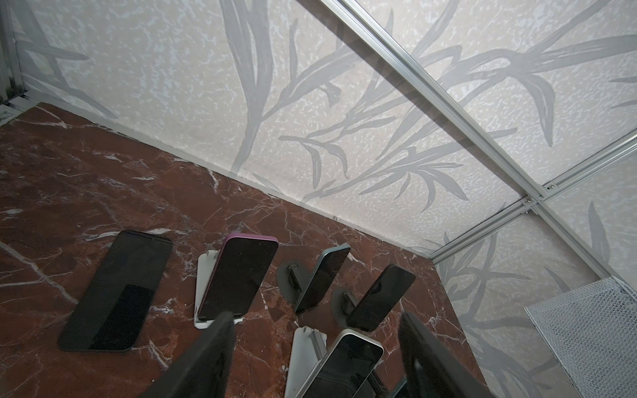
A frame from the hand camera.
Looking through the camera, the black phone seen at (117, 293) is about 288 millimetres away.
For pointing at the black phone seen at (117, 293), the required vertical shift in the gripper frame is down.
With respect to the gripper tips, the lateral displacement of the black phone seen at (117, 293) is 255 millimetres left.
